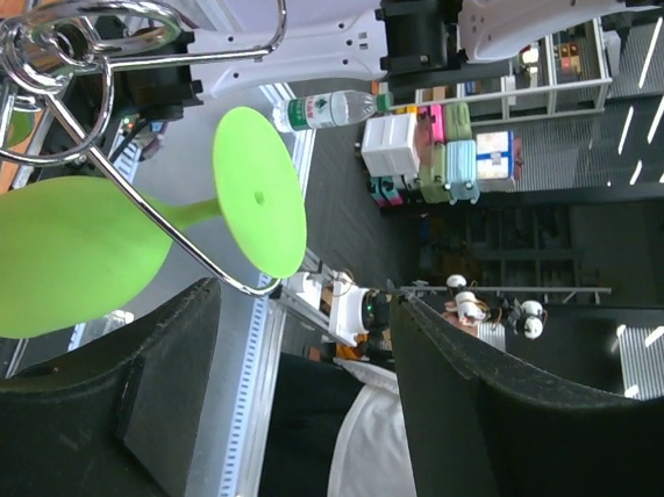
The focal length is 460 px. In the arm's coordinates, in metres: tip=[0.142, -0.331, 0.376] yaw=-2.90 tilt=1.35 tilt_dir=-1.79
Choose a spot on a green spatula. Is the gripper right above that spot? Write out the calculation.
Green spatula: pixel (72, 249)
Spot straight below the gripper: (60, 289)
Gap right in the image ≈ -0.003 m
Gap up in the image ≈ 0.017 m
Image right, in the arm's axes = (cos(yaw), sin(yaw)) = (cos(-2.90), sin(-2.90)) = (-0.971, -0.239)
Image up, in the arm's axes = (-sin(yaw), cos(yaw)) = (0.239, -0.971)
Move = gap right × image right + gap up × image up = -0.003 × (-0.971, -0.239) + 0.017 × (0.239, -0.971) = (0.007, -0.016) m
Target = tip + move = (0.142, -0.331) + (0.007, -0.016) = (0.149, -0.347) m
Distance to move = √(0.007² + (-0.016)²) = 0.017 m
Lined up (within 0.02 m)? 0.017 < 0.02, so yes
